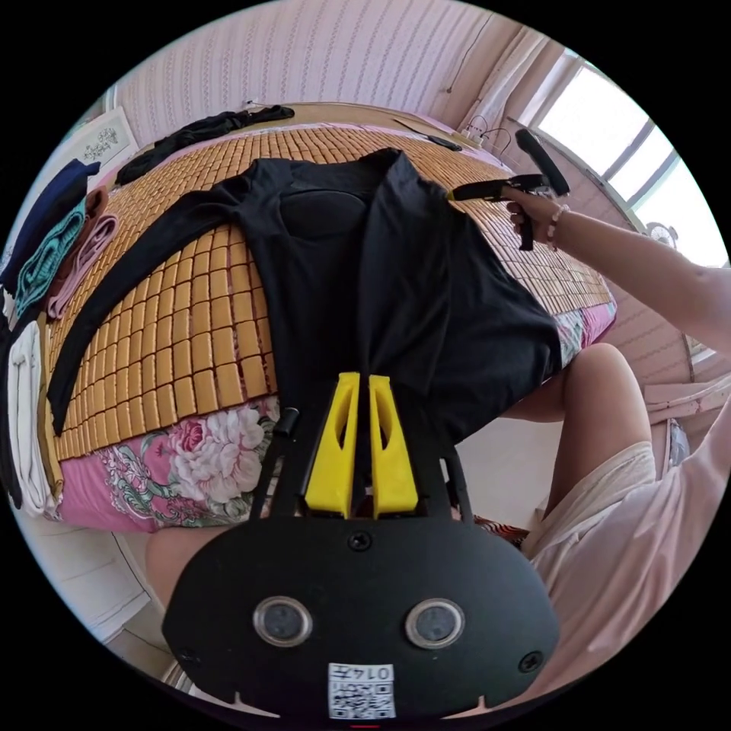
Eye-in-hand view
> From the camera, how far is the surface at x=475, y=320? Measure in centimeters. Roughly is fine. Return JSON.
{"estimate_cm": 26}
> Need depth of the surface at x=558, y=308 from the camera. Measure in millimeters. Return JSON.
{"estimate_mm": 335}
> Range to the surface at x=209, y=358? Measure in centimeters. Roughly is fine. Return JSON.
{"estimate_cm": 17}
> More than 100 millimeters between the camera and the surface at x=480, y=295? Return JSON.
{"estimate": true}
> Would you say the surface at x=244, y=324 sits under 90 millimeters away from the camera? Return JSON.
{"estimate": false}
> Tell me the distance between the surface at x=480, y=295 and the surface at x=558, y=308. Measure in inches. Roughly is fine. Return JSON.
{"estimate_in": 10}
